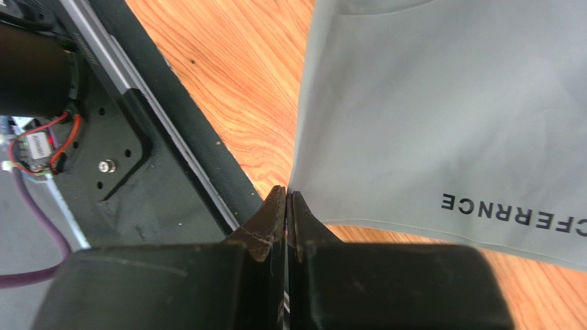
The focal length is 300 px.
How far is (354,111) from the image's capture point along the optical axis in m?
0.162

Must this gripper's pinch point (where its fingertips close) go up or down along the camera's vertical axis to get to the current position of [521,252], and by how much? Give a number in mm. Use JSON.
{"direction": "down", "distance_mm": 25}

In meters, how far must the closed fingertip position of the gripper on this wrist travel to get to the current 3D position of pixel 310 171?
0.030

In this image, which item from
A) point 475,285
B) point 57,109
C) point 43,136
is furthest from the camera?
point 43,136

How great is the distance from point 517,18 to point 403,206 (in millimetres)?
103

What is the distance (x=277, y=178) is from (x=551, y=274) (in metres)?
0.145

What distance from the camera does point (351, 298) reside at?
0.031m

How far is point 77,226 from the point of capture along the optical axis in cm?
24.9

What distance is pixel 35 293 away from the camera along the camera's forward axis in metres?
0.282

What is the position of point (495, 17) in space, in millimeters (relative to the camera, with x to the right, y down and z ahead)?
(96, -69, 137)

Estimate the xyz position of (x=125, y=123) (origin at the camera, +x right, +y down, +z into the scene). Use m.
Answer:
(-0.119, -0.029, 0.214)

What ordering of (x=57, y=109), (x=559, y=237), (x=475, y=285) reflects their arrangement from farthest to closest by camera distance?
(x=57, y=109) > (x=559, y=237) > (x=475, y=285)

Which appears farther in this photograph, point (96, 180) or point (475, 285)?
point (96, 180)

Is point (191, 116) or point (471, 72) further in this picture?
point (191, 116)

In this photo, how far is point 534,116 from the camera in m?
0.135

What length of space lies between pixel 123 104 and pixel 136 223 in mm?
91

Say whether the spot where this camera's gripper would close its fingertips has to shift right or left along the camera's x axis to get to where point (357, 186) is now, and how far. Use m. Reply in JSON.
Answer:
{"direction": "right", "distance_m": 0.038}

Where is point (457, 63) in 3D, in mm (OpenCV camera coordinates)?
(82, -49, 144)

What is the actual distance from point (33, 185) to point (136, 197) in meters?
0.123

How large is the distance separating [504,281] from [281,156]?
0.437 ft

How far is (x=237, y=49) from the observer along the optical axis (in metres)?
0.189

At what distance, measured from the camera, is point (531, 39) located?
13.3 cm

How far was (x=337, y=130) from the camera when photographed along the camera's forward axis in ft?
0.546

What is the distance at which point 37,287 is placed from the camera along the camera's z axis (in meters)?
0.281

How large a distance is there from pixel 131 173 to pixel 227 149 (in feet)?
0.249

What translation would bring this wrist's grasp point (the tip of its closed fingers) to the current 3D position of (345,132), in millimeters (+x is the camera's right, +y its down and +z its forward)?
(32, -35, 15)

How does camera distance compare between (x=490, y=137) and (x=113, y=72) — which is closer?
(x=490, y=137)
